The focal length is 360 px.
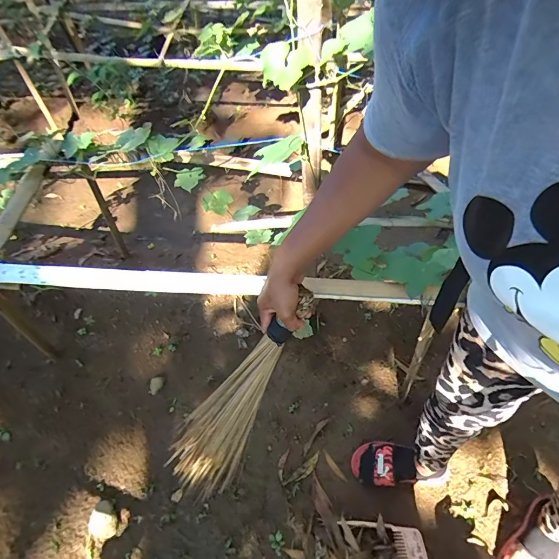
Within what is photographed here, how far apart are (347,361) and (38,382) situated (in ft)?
3.607

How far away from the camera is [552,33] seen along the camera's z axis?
158 millimetres

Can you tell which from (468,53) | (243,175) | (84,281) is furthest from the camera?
(243,175)

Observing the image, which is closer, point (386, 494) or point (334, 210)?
point (334, 210)

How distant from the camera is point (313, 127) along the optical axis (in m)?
0.762

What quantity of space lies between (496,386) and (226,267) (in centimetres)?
109.9

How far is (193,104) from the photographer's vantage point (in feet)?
7.333

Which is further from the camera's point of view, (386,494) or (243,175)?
(243,175)

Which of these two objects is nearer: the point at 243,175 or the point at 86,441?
the point at 86,441

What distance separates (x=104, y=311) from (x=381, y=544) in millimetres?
1172

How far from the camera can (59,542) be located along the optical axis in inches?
37.89

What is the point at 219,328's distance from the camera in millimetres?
1323

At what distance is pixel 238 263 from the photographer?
150.9 centimetres

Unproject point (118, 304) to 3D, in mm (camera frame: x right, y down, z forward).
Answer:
(-629, 98, 1402)

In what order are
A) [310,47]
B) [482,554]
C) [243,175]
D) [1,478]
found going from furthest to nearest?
[243,175]
[1,478]
[482,554]
[310,47]

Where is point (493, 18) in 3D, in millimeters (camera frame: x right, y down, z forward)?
(105, -127, 175)

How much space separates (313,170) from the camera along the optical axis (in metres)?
0.848

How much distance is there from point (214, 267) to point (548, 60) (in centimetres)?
139.5

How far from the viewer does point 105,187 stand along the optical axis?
191.5 cm

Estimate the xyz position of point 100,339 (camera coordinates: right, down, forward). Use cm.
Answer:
(-65.0, 21.7, 130.5)

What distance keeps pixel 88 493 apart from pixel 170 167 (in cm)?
102.7

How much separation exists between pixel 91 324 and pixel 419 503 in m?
1.225

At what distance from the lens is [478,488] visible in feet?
3.308
